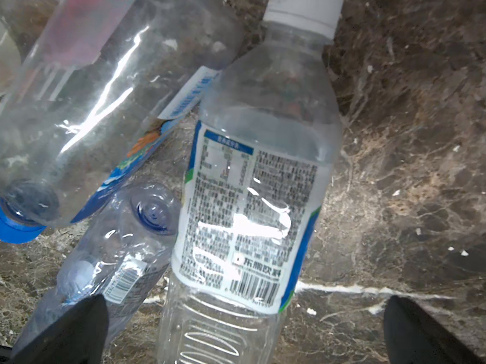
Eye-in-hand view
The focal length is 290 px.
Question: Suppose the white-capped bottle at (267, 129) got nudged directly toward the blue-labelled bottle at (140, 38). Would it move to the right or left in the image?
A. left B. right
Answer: A

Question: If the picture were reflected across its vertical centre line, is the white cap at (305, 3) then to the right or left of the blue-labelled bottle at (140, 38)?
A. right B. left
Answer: B

